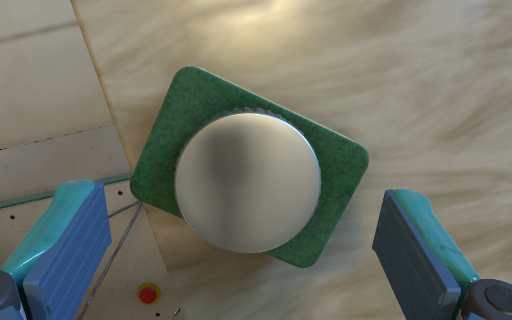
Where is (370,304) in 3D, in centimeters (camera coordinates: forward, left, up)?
(23.5, -6.6, -8.3)

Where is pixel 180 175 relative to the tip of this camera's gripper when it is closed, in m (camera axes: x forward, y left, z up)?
(0.031, 0.027, 0.013)

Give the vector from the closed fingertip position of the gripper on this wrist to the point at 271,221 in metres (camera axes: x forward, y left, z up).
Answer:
(0.037, -0.010, -0.006)

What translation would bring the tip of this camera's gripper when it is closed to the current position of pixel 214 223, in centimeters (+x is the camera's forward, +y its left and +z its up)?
(3.6, 1.4, -0.7)

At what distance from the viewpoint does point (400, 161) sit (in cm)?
21.7

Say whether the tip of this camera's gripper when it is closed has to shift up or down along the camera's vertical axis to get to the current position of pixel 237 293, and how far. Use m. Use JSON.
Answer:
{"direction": "down", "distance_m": 0.056}

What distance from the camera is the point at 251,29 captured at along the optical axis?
0.200m

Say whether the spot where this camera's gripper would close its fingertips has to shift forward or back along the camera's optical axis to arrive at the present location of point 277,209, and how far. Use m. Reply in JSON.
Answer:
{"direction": "forward", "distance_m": 0.036}

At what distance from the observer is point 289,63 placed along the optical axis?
20.4 cm

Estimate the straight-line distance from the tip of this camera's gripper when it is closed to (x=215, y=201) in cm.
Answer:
3.6

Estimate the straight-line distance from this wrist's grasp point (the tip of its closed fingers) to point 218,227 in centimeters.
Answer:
3.9

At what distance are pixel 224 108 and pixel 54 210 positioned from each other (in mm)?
83

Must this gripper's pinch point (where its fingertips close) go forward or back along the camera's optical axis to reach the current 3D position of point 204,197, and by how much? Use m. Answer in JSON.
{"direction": "forward", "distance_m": 0.033}

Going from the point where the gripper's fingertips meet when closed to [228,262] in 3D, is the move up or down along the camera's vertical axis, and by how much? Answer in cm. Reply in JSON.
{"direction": "down", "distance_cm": 3.7}

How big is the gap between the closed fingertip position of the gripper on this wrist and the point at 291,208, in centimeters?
4.0

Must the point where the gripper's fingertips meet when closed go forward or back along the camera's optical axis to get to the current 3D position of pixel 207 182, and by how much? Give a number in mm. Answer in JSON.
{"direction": "forward", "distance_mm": 32}

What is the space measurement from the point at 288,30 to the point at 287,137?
0.066 metres

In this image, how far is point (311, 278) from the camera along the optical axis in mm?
230

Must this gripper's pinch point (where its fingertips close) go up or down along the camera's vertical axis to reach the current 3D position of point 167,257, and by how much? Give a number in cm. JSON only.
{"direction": "down", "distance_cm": 3.4}

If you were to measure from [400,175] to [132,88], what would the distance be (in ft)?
0.481
